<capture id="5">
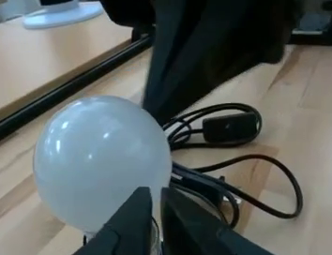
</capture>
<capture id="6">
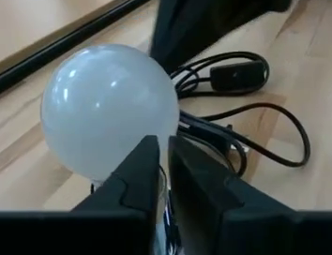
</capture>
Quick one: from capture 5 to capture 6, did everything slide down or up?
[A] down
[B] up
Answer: B
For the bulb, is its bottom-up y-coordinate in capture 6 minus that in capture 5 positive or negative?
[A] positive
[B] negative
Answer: A
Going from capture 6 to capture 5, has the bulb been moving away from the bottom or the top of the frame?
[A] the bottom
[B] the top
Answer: B
